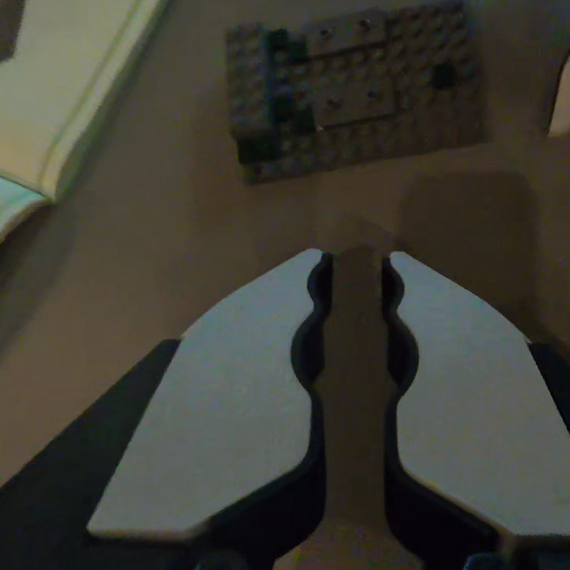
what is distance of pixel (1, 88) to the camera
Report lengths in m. 0.258m
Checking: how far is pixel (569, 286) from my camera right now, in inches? 6.5in
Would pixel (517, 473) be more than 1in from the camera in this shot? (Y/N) Y
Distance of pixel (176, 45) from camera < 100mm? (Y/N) N
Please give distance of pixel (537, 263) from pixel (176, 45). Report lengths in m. 0.182m
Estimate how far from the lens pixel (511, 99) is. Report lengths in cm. 18.5cm
